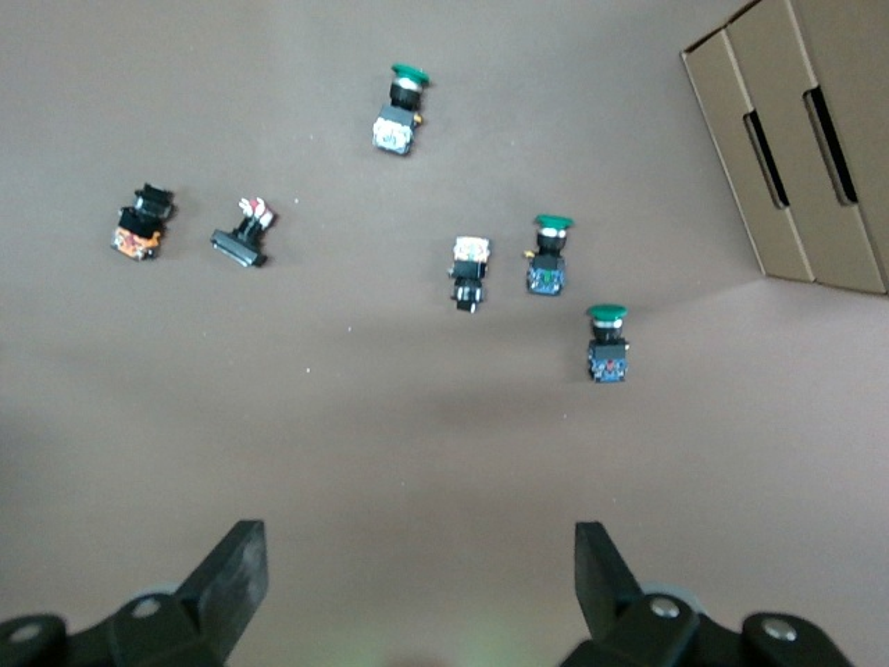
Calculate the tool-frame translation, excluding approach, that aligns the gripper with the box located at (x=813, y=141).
28.3 centimetres right, 17.6 centimetres up
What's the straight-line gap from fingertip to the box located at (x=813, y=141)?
41.7 centimetres
